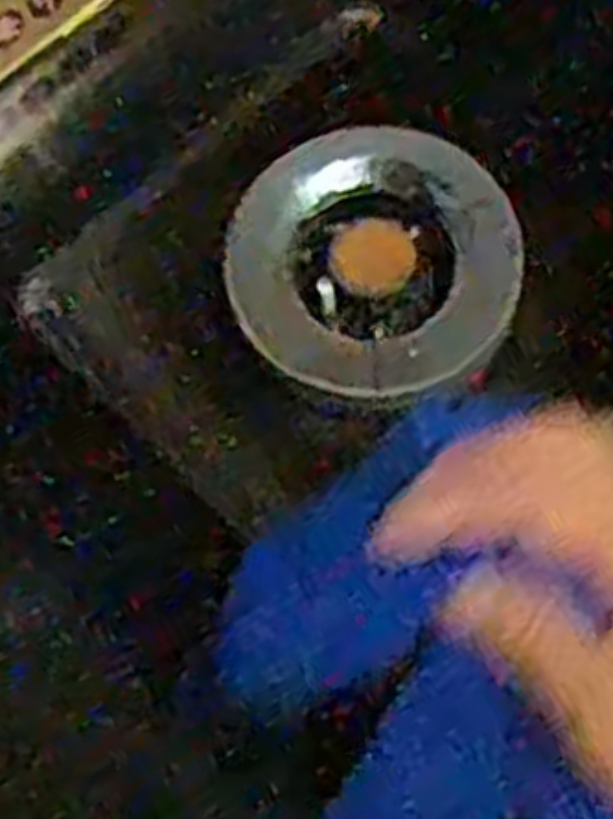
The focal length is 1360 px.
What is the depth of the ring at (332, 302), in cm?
47.8
